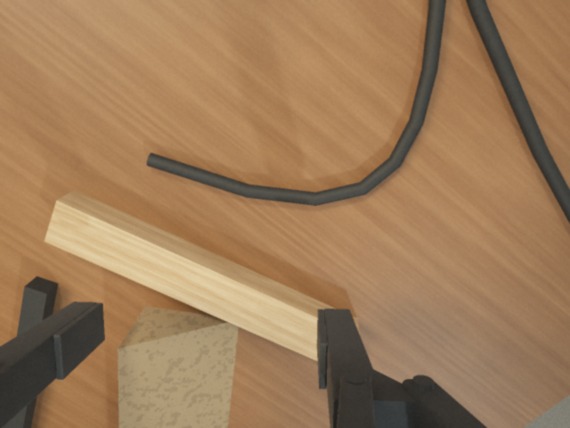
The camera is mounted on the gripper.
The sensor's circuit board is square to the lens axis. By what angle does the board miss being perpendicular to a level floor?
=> 69°
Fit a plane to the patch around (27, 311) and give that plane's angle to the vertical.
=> 90°
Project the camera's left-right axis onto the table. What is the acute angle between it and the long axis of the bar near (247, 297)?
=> 26°
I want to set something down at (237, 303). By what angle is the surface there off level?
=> 0°
